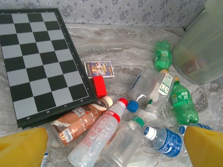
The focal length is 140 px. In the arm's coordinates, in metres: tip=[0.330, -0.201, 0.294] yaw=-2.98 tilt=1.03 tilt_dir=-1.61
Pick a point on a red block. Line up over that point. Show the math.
Red block: pixel (99, 86)
Going straight down, the gripper lands at: (81, 155)
Gap right in the image: about 0.031 m
Gap up in the image: about 0.178 m
Image right, in the arm's axes = (cos(yaw), sin(yaw)) = (cos(-2.98), sin(-2.98)) = (-0.987, -0.161)
Image up, in the arm's axes = (-sin(yaw), cos(yaw)) = (0.161, -0.987)
Move = gap right * image right + gap up * image up = 0.031 * (-0.987, -0.161) + 0.178 * (0.161, -0.987) = (-0.002, -0.181) m
New position = tip + move = (0.330, -0.201) + (-0.002, -0.181) = (0.328, -0.382) m
Length of the move = sqrt((-0.002)^2 + (-0.181)^2) = 0.181 m
Lined up before the move (within 0.02 m)? 0.181 >= 0.02, so no
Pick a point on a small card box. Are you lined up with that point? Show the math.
Small card box: pixel (99, 68)
Going straight down, the gripper lands at: (81, 155)
Gap right in the image: about 0.028 m
Gap up in the image: about 0.248 m
Image right, in the arm's axes = (cos(yaw), sin(yaw)) = (cos(-2.98), sin(-2.98)) = (-0.987, -0.161)
Image up, in the arm's axes = (-sin(yaw), cos(yaw)) = (0.161, -0.987)
Move = gap right * image right + gap up * image up = 0.028 * (-0.987, -0.161) + 0.248 * (0.161, -0.987) = (0.012, -0.249) m
New position = tip + move = (0.330, -0.201) + (0.012, -0.249) = (0.342, -0.450) m
Length of the move = sqrt(0.012^2 + (-0.249)^2) = 0.249 m
Lined up (within 0.02 m)? 0.249 >= 0.02, so no
